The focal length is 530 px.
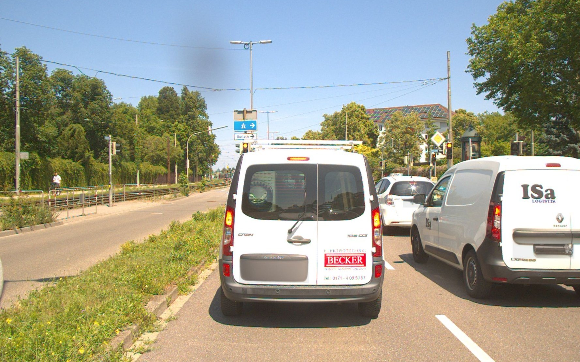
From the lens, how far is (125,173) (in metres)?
73.9

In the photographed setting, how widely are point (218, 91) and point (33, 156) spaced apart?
22838mm

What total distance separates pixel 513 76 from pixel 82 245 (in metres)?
40.3

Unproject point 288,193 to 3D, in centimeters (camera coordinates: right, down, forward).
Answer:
(-2, 15, 703)

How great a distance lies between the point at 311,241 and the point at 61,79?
69.9 metres

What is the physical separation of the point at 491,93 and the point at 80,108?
1887 inches

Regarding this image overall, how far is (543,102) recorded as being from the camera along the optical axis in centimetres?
4286

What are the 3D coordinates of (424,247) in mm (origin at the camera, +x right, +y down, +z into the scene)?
(2360, 1116, 9218)

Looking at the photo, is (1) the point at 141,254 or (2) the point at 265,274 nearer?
(2) the point at 265,274

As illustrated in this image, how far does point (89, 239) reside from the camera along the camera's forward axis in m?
13.2

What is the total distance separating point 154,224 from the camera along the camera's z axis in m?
17.2

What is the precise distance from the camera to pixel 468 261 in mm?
7055

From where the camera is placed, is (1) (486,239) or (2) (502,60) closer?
(1) (486,239)

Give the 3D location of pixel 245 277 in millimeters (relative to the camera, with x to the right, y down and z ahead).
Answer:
(-444, 920, 5293)

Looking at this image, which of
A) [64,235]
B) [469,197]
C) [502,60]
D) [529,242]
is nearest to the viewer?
[529,242]

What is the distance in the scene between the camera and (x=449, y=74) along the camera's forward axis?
41.2m

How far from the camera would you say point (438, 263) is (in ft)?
30.6

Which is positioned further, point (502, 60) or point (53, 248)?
point (502, 60)

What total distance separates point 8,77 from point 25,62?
2.65 m

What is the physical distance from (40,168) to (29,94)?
6792mm

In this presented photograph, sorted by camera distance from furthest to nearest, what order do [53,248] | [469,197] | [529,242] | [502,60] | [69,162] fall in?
[69,162] > [502,60] > [53,248] > [469,197] > [529,242]

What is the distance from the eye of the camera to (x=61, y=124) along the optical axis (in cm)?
6668

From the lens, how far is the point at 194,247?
893 centimetres
